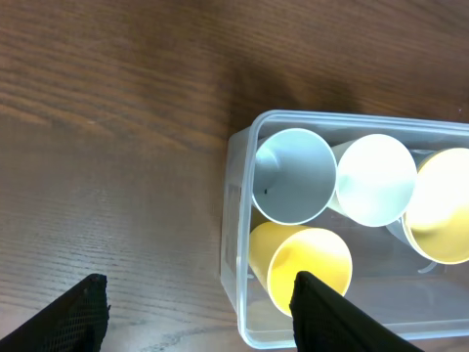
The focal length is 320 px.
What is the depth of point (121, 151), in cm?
31.4
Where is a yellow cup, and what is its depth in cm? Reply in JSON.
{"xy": [451, 216], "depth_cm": 35.3}
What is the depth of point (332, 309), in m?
0.069
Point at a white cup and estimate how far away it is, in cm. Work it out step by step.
Location: (376, 179)
Endpoints: (370, 226), (376, 134)
Apparent size = √((376 - 370)² + (226 - 134)²) = 92 px
True size ≈ 7.8 cm
Depth = focal length · true size / apparent size = 320 · 7.8 / 92 = 27.1 cm
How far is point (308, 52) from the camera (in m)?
0.345
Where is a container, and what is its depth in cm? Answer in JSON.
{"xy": [432, 301], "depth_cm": 36.3}
